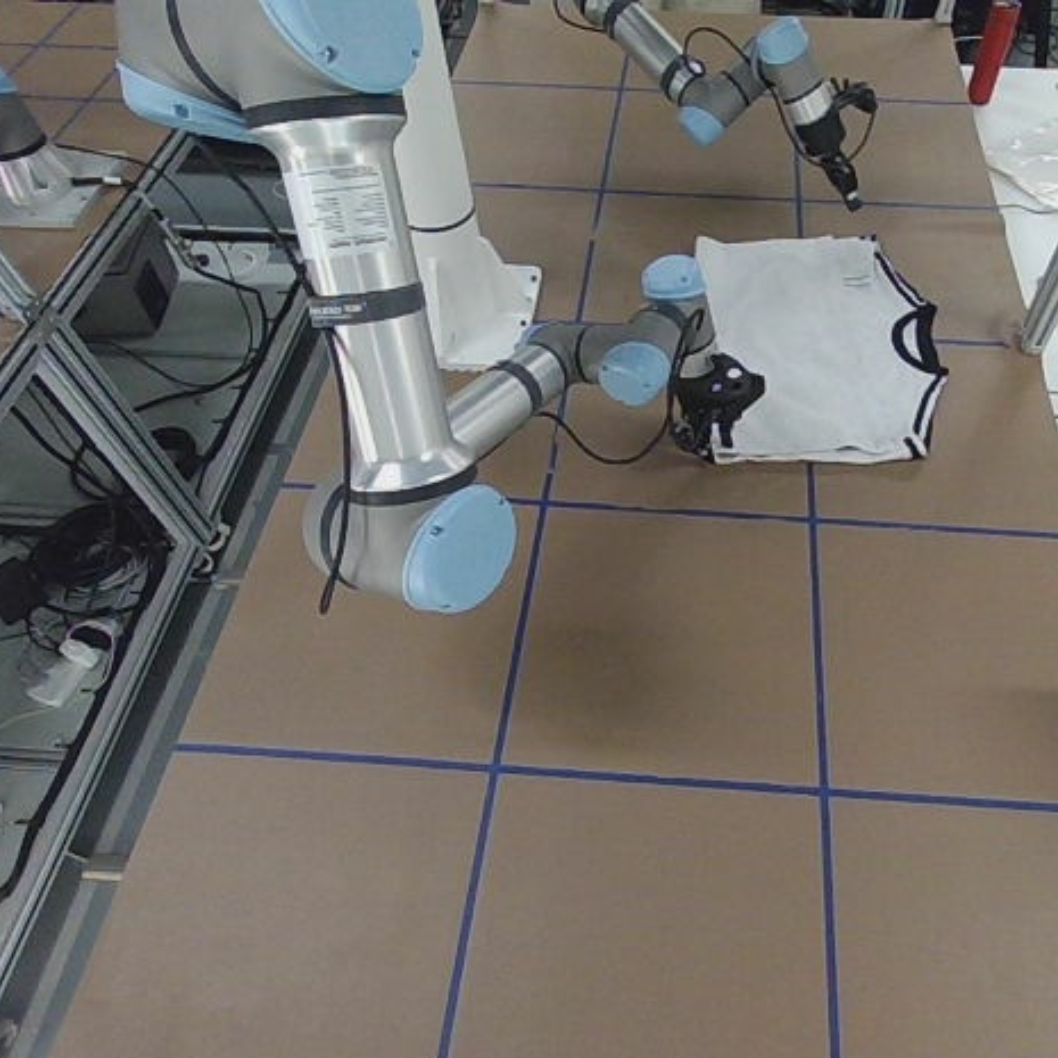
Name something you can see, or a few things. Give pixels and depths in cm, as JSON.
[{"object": "clear plastic sheet", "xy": [1054, 153], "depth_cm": 197.2}, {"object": "red cylinder bottle", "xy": [997, 39], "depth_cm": 198.1}]
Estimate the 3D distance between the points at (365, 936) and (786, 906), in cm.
46.2
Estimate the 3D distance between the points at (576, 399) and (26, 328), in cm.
102.9
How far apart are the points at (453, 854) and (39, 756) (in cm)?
135.5
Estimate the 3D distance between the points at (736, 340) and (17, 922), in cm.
172.8
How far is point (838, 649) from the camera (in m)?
1.118
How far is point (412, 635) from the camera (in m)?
1.126
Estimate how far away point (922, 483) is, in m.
1.279
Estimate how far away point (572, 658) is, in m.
1.107
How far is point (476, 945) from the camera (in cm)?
91.0
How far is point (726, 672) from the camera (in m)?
1.095
